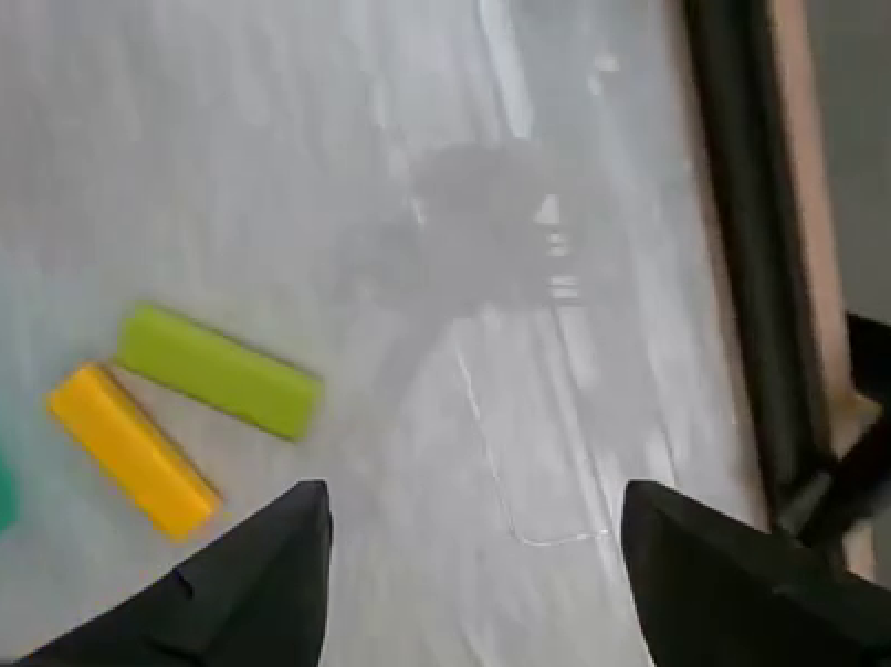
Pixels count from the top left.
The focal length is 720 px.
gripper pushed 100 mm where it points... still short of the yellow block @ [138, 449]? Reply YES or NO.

YES

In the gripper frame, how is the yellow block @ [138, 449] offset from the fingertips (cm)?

left 11.4 cm / down 6.2 cm / forward 16.0 cm

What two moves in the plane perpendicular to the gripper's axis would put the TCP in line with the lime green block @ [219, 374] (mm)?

left 79 mm / down 31 mm

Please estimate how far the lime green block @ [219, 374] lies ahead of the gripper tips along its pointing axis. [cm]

about 16.2 cm

